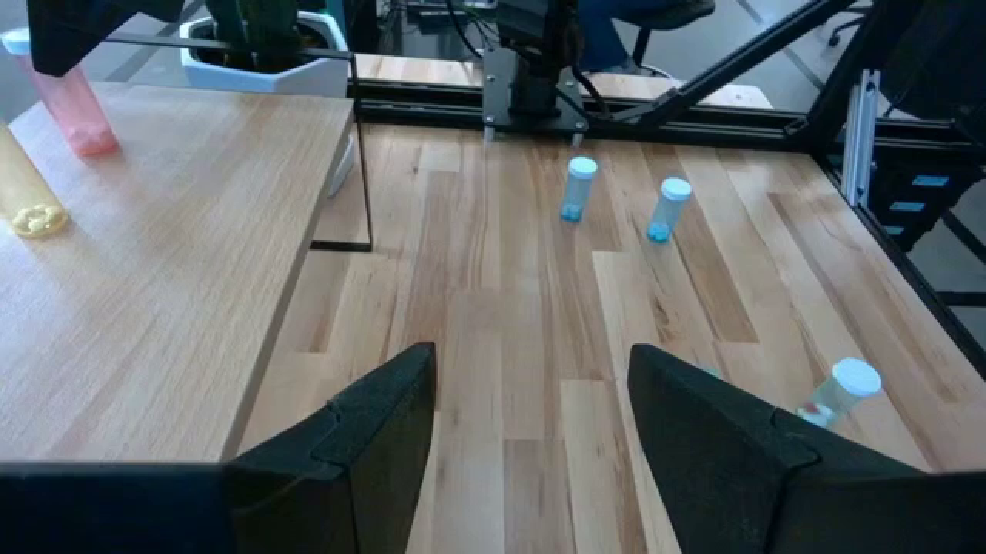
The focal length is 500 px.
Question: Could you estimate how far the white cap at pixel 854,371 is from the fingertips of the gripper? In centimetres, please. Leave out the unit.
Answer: 32.3

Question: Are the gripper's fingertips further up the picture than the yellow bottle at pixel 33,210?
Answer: No.

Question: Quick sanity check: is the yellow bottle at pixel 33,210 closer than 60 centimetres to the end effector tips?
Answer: Yes.

